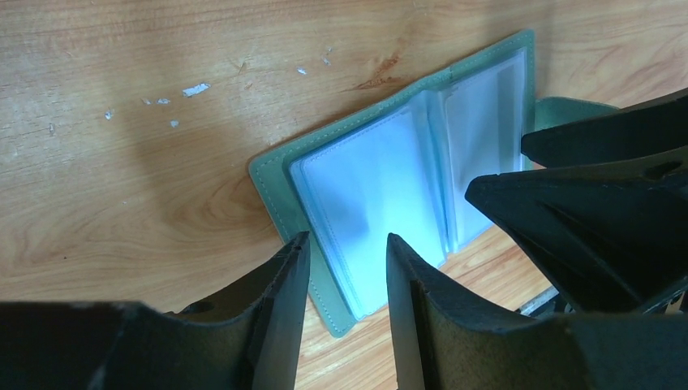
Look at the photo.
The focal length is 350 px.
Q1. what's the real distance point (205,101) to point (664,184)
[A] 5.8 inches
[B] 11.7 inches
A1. A

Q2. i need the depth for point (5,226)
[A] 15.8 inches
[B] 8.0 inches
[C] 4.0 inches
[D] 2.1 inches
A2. C

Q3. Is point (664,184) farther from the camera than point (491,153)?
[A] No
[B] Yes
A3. A

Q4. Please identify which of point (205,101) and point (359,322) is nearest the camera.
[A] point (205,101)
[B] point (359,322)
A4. A

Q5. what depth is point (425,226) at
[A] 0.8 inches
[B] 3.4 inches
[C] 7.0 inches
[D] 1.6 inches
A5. C

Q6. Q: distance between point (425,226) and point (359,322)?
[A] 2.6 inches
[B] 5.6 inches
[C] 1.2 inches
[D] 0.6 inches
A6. A

